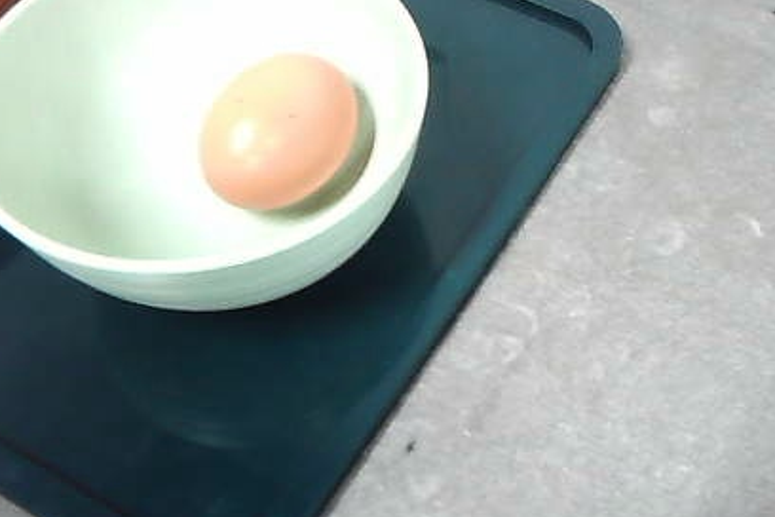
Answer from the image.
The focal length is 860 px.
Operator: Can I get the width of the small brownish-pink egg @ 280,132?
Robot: About 4.7 centimeters.
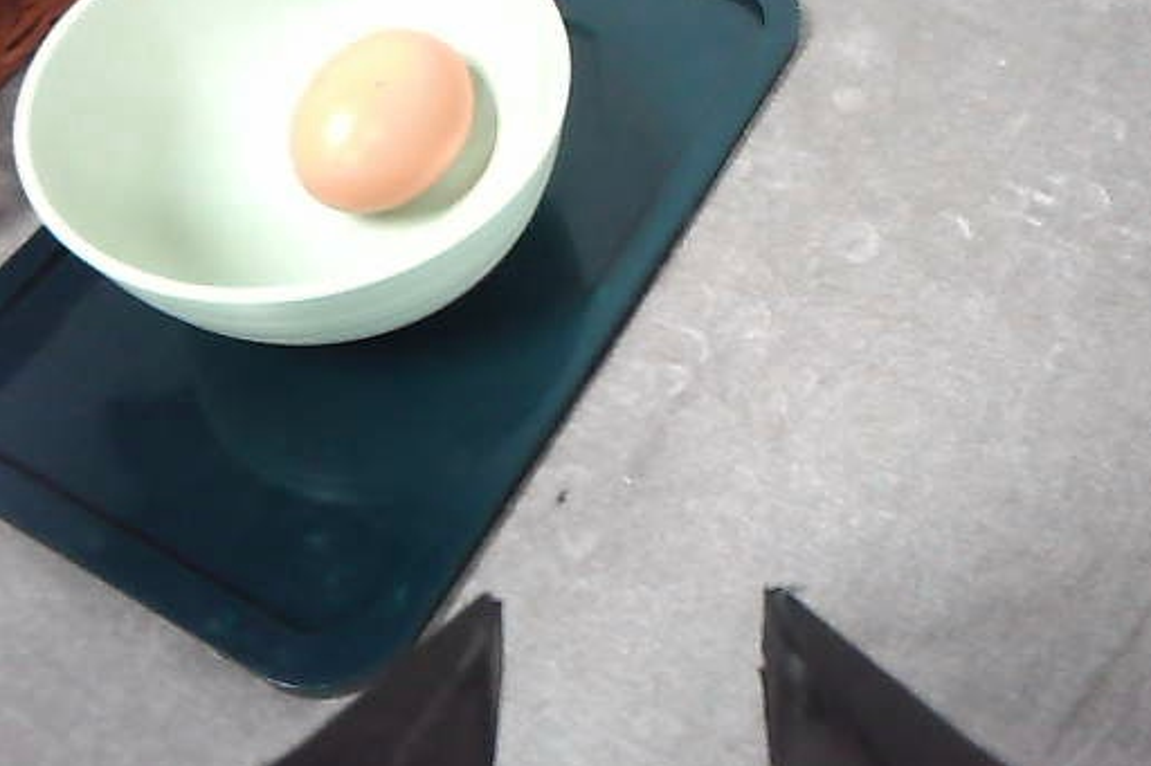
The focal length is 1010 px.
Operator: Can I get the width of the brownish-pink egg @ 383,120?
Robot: About 5.5 centimeters.
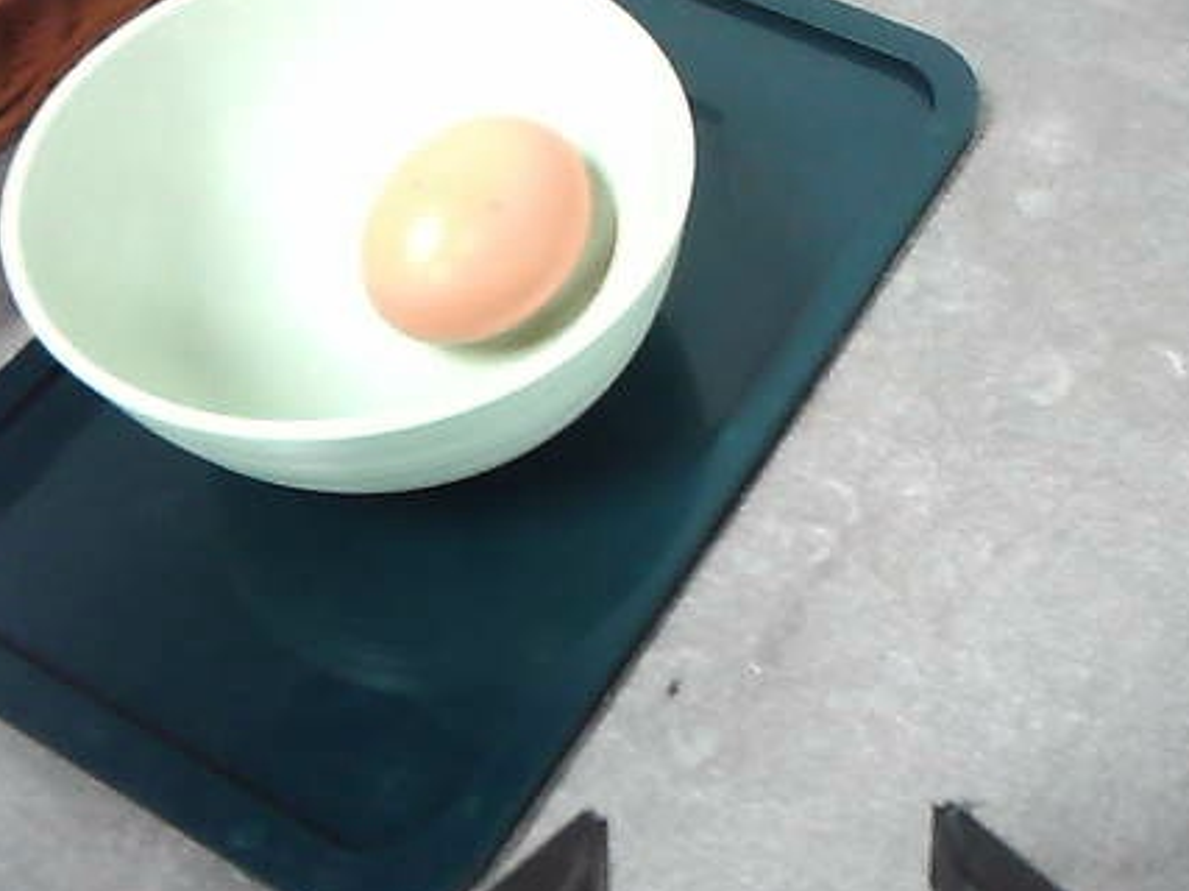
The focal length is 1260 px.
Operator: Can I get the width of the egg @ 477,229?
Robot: About 5.6 centimeters.
